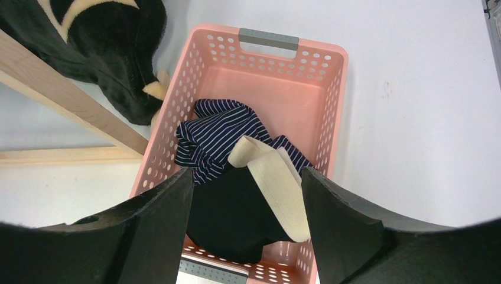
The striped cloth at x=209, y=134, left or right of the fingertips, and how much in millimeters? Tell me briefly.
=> 48 millimeters left, more or less.
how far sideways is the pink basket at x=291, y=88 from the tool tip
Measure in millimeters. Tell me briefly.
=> Around 67 millimeters right.
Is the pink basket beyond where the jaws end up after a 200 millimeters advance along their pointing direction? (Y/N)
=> Y
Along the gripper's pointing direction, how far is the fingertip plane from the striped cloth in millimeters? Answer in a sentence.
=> That'd be 126 millimeters.
